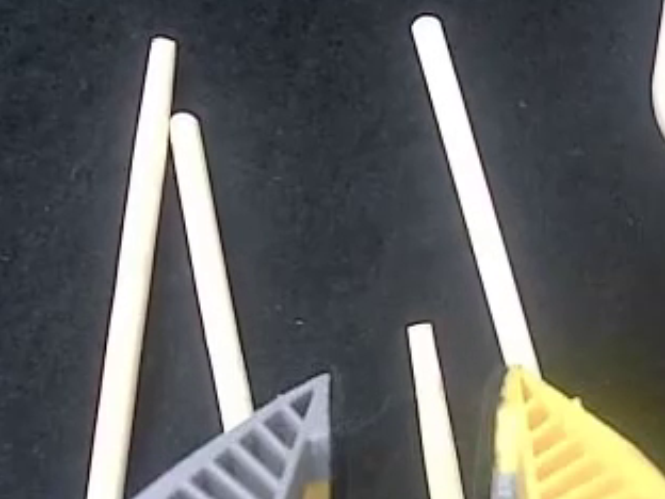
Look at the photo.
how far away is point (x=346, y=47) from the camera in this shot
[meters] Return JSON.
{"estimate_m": 0.190}
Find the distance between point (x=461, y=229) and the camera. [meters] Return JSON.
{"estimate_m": 0.180}
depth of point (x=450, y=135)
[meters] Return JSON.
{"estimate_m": 0.185}
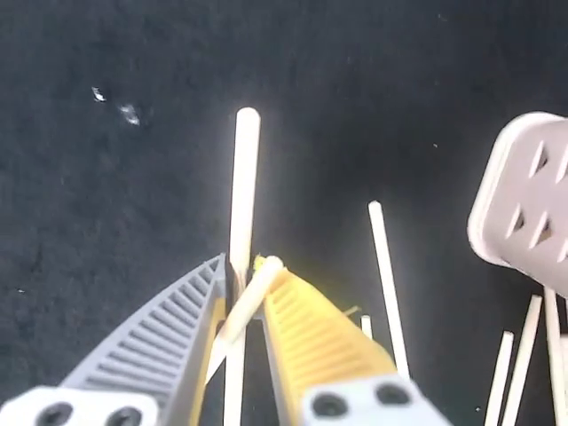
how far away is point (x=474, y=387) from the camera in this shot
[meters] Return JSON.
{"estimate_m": 0.202}
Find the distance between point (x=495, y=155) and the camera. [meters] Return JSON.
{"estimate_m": 0.176}
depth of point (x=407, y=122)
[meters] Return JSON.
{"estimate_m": 0.173}
